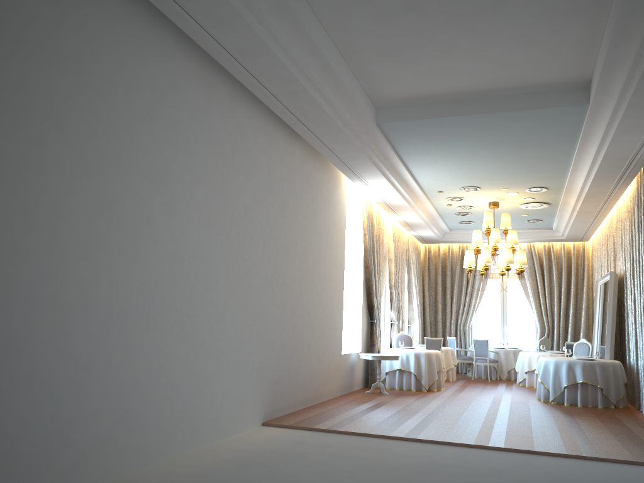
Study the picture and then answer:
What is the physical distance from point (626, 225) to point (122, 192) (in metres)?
10.1

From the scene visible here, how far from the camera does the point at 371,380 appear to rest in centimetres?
1204

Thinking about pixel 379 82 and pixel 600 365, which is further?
pixel 600 365

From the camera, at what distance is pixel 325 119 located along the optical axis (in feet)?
24.7

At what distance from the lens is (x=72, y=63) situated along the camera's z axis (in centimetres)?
431

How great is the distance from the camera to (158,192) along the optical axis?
5327 millimetres

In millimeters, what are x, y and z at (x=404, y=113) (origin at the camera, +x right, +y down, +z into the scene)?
(1219, -1887, 8222)

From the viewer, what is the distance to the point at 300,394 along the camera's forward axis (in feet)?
28.4

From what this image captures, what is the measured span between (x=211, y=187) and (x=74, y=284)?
226cm

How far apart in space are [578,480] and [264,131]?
17.8ft

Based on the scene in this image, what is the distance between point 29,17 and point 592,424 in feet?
28.3

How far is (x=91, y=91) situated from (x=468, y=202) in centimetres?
1029

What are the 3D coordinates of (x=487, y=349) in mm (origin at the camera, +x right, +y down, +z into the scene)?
(4415, 2884, 14915)

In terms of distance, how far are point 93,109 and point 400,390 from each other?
917 cm

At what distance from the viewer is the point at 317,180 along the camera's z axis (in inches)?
375

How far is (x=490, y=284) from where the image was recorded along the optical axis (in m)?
24.0

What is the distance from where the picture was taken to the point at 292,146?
8.51 meters

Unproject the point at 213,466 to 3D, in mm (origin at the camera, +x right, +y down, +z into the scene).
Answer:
(-1015, 2103, 5216)

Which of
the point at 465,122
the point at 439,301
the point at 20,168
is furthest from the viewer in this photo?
the point at 439,301

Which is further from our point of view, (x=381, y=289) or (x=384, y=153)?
(x=381, y=289)

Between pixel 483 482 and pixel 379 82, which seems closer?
pixel 483 482

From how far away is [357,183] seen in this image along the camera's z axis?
10.9m

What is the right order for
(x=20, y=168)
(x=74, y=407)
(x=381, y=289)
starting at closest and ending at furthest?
(x=20, y=168)
(x=74, y=407)
(x=381, y=289)
